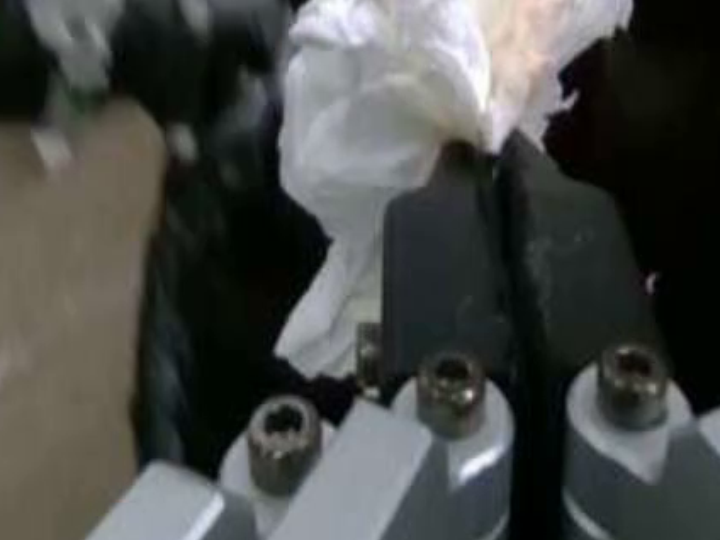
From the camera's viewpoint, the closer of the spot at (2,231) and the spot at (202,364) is the spot at (202,364).
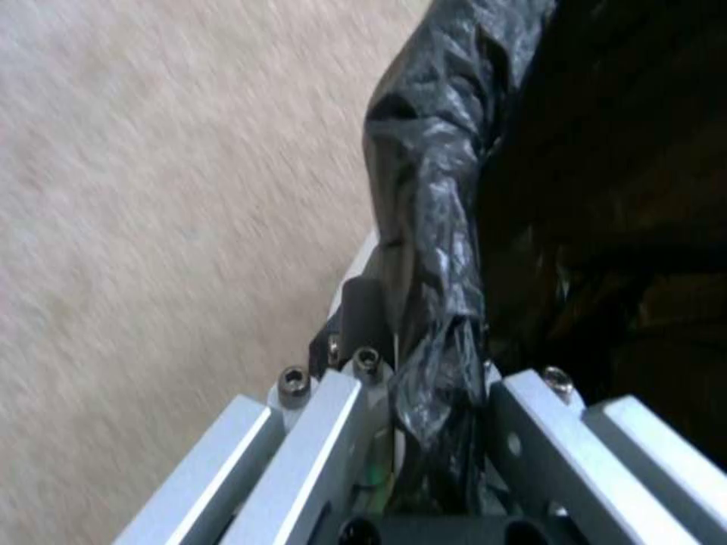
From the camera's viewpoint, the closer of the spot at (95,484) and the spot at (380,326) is the spot at (380,326).
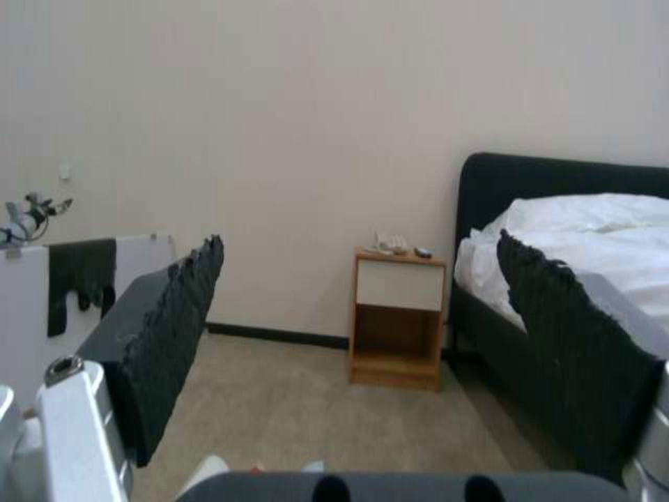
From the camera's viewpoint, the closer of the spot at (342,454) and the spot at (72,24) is the spot at (342,454).
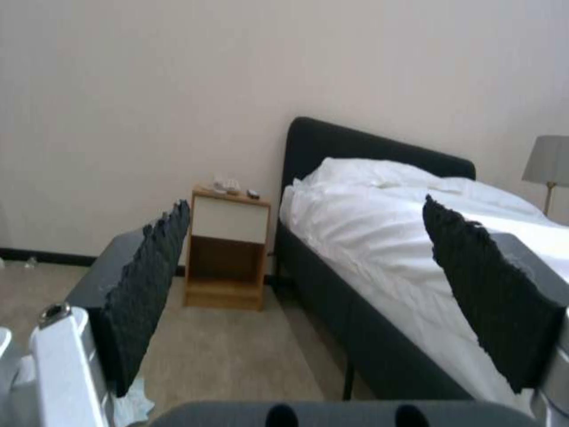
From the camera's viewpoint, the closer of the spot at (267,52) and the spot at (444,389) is the spot at (444,389).
